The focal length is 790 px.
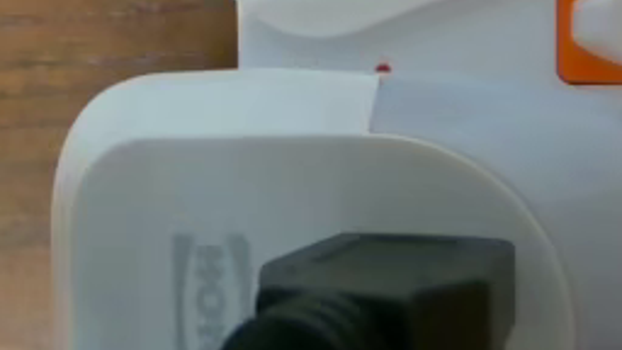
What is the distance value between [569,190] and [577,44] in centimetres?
3.5

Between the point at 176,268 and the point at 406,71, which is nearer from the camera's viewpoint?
the point at 176,268

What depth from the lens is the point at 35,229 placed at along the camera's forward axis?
155mm

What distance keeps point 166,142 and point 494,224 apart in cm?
3.4

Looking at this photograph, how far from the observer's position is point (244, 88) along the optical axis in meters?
0.085

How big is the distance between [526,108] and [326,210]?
0.022m

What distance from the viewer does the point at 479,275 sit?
0.059 m

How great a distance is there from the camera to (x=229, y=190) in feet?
0.270

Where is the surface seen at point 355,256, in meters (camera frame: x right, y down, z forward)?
(0.003, 0.006, 0.064)

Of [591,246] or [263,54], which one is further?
[263,54]

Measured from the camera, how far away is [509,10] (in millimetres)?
106

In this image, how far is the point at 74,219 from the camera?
0.090 metres

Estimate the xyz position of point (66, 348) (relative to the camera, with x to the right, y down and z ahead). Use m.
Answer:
(-0.030, 0.021, 0.093)

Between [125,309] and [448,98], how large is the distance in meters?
0.042

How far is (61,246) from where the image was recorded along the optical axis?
92 mm

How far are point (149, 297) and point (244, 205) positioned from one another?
0.053 ft

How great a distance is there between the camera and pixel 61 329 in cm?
9.3

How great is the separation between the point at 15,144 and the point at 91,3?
3.3 centimetres

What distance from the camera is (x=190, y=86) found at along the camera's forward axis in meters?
0.087

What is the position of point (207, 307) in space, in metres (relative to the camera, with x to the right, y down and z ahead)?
(-0.011, 0.014, 0.085)
